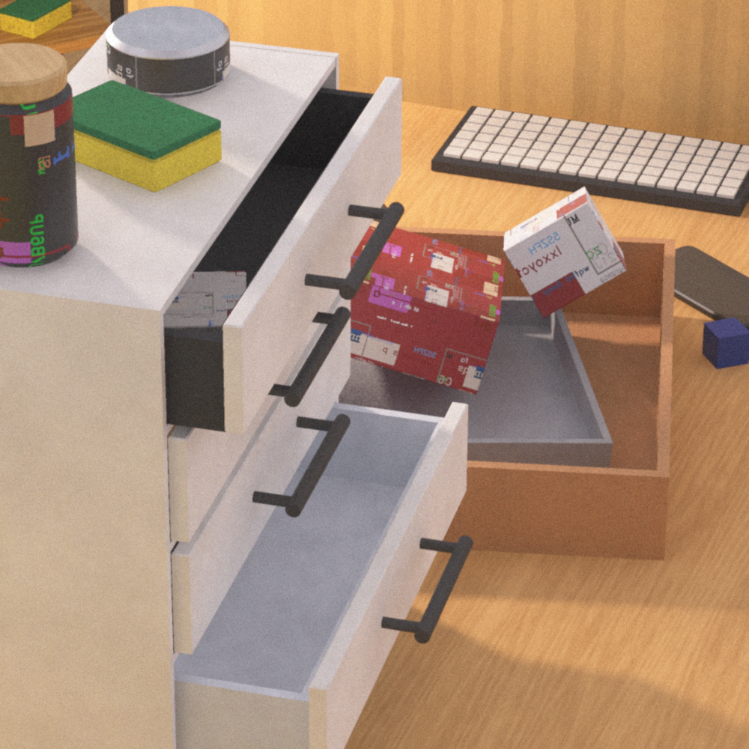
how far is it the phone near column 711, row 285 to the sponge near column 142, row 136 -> 0.91 metres
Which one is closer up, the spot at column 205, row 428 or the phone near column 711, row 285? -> the spot at column 205, row 428
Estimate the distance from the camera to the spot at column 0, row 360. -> 2.00 metres
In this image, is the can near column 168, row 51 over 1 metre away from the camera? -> yes
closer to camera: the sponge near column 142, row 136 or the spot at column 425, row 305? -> the sponge near column 142, row 136
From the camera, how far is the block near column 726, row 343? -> 2.77 metres
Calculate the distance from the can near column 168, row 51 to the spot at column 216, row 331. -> 0.25 metres
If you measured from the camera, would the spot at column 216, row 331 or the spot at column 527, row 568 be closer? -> the spot at column 216, row 331
